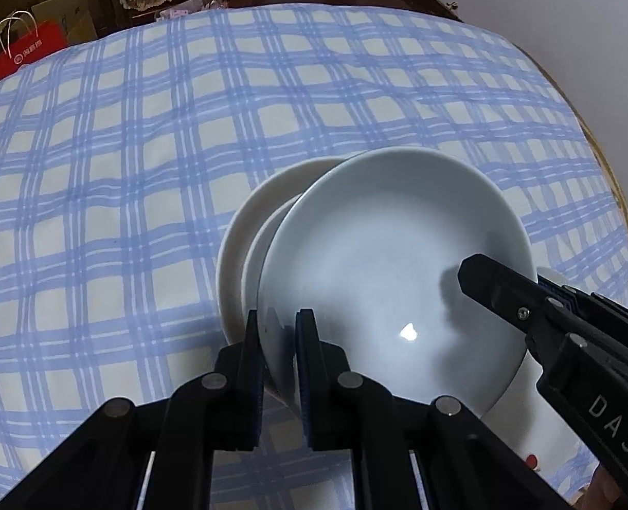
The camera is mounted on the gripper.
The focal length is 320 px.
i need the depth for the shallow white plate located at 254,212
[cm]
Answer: Close to 15.1 centimeters.
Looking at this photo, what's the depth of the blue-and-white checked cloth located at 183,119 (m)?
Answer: Maybe 0.231 meters.
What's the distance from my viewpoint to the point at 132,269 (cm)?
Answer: Depth: 18.6 centimeters.
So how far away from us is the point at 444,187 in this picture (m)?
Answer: It's roughly 0.122 meters from the lens.
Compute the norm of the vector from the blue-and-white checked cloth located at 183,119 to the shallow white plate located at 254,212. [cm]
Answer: They're about 14.6 centimeters apart.
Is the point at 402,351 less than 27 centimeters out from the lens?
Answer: Yep.
